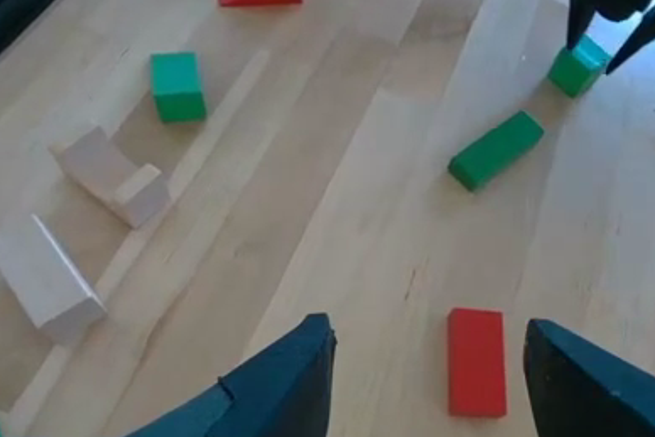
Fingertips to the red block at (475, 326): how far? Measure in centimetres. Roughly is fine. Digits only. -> 23
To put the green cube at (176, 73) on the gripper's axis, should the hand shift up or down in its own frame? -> up
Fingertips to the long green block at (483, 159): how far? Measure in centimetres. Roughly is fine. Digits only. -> 29
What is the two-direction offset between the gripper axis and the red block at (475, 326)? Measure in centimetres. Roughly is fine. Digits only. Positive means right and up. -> [5, -10]
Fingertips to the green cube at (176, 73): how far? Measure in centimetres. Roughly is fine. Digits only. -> 33
